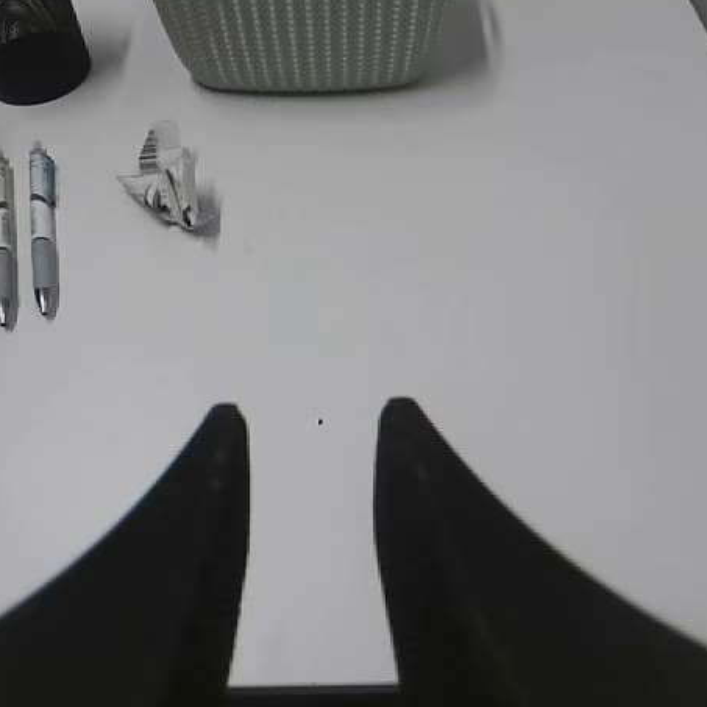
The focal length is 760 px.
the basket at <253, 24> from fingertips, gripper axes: 0.03 meters to the left, 0.03 meters up, 0.40 meters forward.
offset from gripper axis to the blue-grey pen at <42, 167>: 0.16 meters to the left, 0.05 meters down.
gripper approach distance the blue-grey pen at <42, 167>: 0.38 meters.
